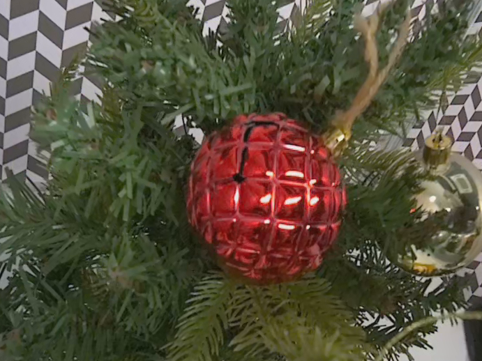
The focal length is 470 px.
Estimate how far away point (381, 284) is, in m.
0.21
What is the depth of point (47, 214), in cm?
19.0
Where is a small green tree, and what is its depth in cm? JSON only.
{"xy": [176, 342], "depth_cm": 15.8}
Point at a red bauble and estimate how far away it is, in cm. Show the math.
Pixel: (265, 179)
Edges: (196, 155), (335, 238)
Span in the image = √((335 − 196)² + (238 − 155)²) = 162 px
Physical span ≈ 5.2 cm
Depth = focal length × physical span / span in the image = 470 × 5.2 / 162 = 15.1 cm
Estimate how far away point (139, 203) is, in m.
0.16
